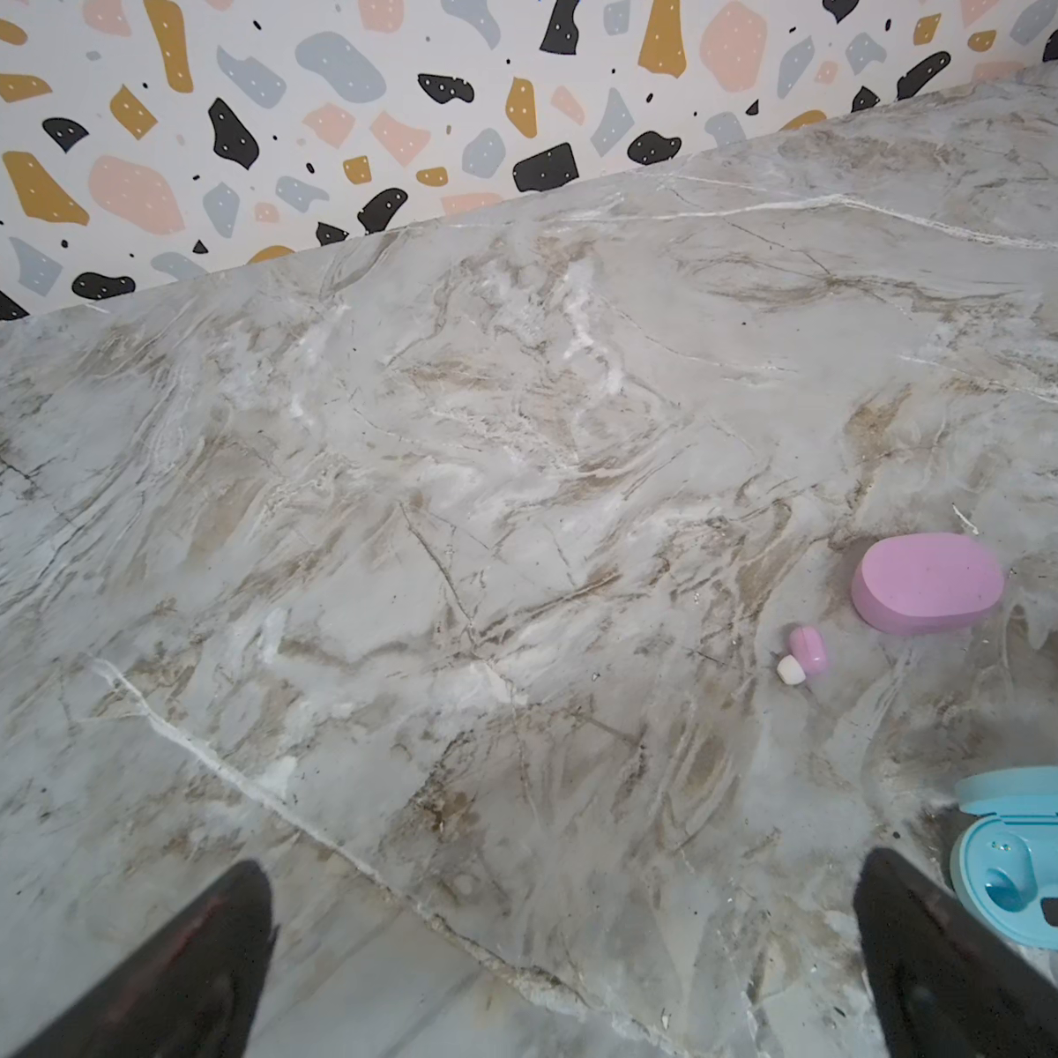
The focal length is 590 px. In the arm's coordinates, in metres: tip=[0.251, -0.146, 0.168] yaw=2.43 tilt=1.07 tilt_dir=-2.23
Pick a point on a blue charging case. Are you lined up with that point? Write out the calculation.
Blue charging case: at (1045, 872)
Spot straight below the gripper: (596, 953)
Error right in the picture ≈ 0.161 m
Error up in the picture ≈ 0.020 m
Picture right, in the arm's axes = (cos(yaw), sin(yaw)) = (cos(2.43), sin(2.43)) = (-0.757, 0.653)
Picture up, in the arm's axes = (-sin(yaw), cos(yaw)) = (-0.653, -0.757)
Move = error right × picture right + error up × picture up = 0.161 × (-0.757, 0.653) + 0.020 × (-0.653, -0.757) = (-0.135, 0.090) m
Target = tip + move = (0.251, -0.146) + (-0.135, 0.090) = (0.116, -0.056) m
Length of the move = √((-0.135)² + 0.090²) = 0.162 m
Lined up (within 0.02 m)? 0.162 ≥ 0.02, so no
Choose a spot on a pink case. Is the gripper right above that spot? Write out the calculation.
Pink case: at (927, 578)
Spot straight below the gripper: (596, 953)
Error right in the picture ≈ 0.153 m
Error up in the picture ≈ 0.128 m
Picture right, in the arm's axes = (cos(yaw), sin(yaw)) = (cos(2.43), sin(2.43)) = (-0.757, 0.653)
Picture up, in the arm's axes = (-sin(yaw), cos(yaw)) = (-0.653, -0.757)
Move = error right × picture right + error up × picture up = 0.153 × (-0.757, 0.653) + 0.128 × (-0.653, -0.757) = (-0.199, 0.003) m
Target = tip + move = (0.251, -0.146) + (-0.199, 0.003) = (0.052, -0.143) m
Length of the move = √((-0.199)² + 0.003²) = 0.199 m
Lined up (within 0.02 m)? 0.199 ≥ 0.02, so no
